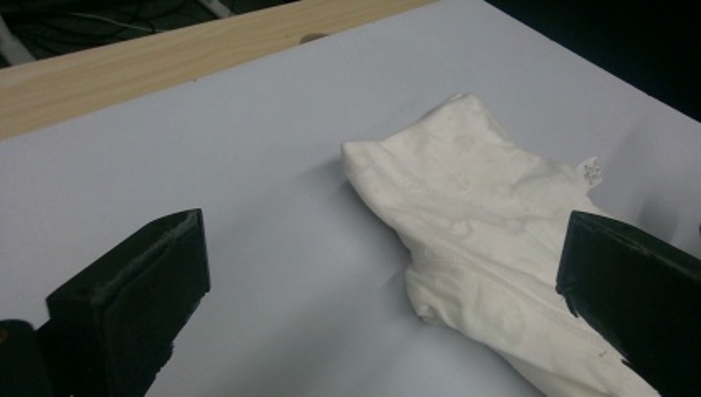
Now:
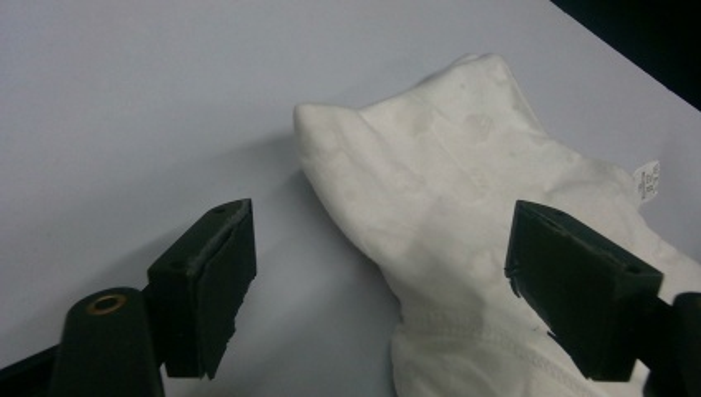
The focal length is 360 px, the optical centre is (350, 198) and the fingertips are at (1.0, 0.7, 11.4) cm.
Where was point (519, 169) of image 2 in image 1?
[493, 170]
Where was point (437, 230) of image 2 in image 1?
[431, 210]
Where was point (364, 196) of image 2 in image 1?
[385, 191]
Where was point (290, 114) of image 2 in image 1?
[338, 148]
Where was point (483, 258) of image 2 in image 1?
[460, 224]
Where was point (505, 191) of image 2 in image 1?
[481, 185]
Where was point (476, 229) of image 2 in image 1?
[459, 209]
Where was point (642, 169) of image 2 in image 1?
[584, 163]
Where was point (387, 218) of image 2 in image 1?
[399, 202]
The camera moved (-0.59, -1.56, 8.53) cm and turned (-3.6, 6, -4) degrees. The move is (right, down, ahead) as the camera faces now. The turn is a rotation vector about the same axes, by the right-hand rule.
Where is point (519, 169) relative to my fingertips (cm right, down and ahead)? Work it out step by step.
In image 1: (493, 170)
Lens distortion: small
Corrected for the turn = (493, 170) rotated by (3.6, -6, 4) degrees = (454, 157)
Parallax in x = 454 - 519 = -65 px
Pixels from centre = 454 - 350 = 104 px
Depth = (focal length * move right - pixels from centre * move ahead) / parallax = (360 * (-0.59) - 104 * 8.53) / (-65) = (-212.4 - 887.12) / (-65) = -1099.52 / (-65) = 16.9 cm
Right of the camera = (x - centre x) * depth / focal length = (519 - 350) * 16.9 / 360 = 7.9 cm
Down from the camera = (y - centre y) * depth / focal length = (169 - 198) * 16.9 / 360 = -1.4 cm
Offset = (right, down, depth) - fingertips = (7.9, -1.4, 16.9) - (1.0, 0.7, 11.4) = (6.9, -2.1, 5.5) cm
If I closed now, would that point be between the fingertips? no
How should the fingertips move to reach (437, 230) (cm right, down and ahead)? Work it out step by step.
In image 1: (431, 210)
Lens distortion: small
Corrected for the turn = (431, 210) rotated by (3.6, -6, 4) degrees = (392, 192)
Parallax in x = 392 - 437 = -45 px
Pixels from centre = 392 - 350 = 42 px
Depth = (focal length * move right - pixels from centre * move ahead) / parallax = (360 * (-0.59) - 42 * 8.53) / (-45) = (-212.4 - 358.26) / (-45) = -570.66 / (-45) = 12.7 cm
Right of the camera = (x - centre x) * depth / focal length = (437 - 350) * 12.7 / 360 = 3.1 cm
Down from the camera = (y - centre y) * depth / focal length = (230 - 198) * 12.7 / 360 = 1.1 cm
Offset = (right, down, depth) - fingertips = (3.1, 1.1, 12.7) - (1.0, 0.7, 11.4) = (2.1, 0.4, 1.3) cm
If I closed now, would that point be between the fingertips? maybe
